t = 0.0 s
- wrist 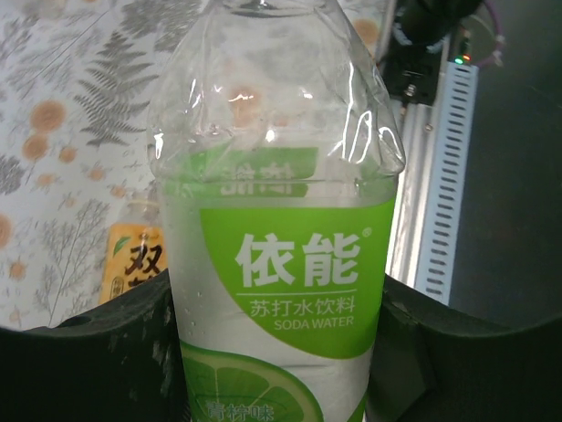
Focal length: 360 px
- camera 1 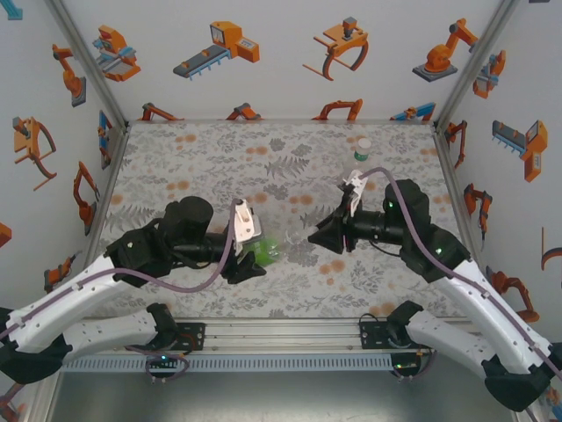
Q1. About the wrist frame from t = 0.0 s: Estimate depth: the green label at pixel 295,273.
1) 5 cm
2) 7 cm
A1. 2) 7 cm

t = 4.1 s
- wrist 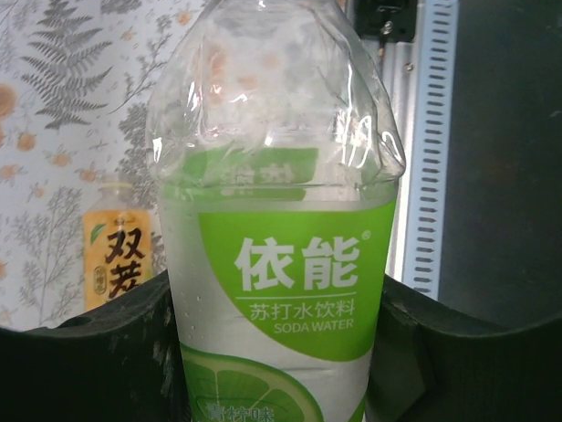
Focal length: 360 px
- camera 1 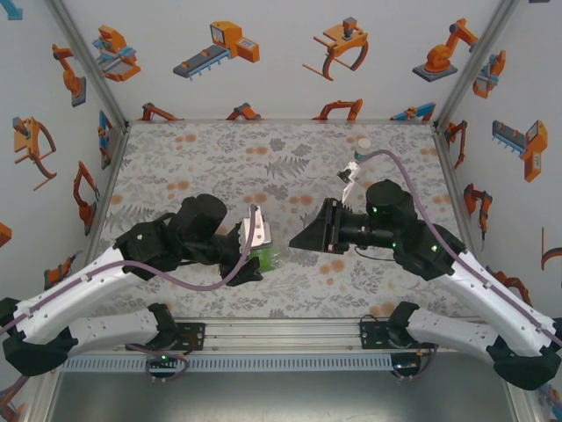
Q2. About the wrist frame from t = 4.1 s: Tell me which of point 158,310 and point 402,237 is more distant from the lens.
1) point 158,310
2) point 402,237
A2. 2) point 402,237

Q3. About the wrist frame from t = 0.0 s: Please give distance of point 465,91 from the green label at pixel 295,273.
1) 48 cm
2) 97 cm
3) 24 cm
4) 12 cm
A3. 1) 48 cm

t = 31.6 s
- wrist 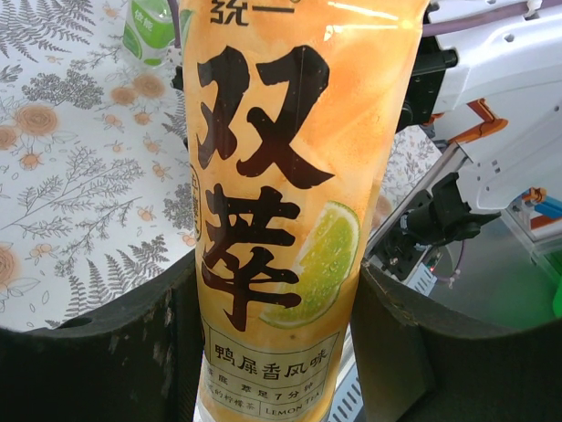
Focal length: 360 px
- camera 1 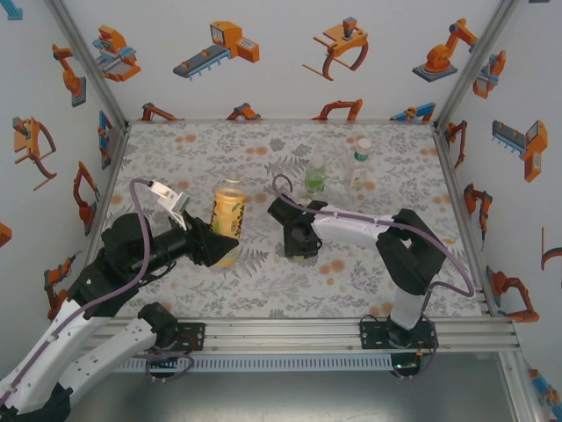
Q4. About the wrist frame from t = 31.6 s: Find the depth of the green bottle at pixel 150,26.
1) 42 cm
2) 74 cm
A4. 1) 42 cm

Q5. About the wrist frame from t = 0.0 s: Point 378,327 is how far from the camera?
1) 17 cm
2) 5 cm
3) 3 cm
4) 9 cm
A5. 4) 9 cm

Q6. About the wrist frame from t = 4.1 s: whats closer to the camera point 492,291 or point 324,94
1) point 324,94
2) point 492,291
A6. 1) point 324,94

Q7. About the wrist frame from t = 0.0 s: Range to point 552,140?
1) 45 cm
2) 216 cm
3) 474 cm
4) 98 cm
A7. 1) 45 cm

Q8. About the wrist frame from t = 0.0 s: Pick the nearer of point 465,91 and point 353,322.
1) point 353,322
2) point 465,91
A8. 1) point 353,322

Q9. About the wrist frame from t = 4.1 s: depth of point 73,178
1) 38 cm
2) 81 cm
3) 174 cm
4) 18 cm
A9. 1) 38 cm

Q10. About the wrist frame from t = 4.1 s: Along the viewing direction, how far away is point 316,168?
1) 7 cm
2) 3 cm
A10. 1) 7 cm

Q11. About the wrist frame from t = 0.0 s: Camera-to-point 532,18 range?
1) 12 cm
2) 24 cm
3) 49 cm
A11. 3) 49 cm

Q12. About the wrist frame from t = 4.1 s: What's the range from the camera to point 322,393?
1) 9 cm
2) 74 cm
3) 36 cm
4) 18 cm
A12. 1) 9 cm

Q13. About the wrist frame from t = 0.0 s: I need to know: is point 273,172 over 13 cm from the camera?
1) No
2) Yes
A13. 1) No

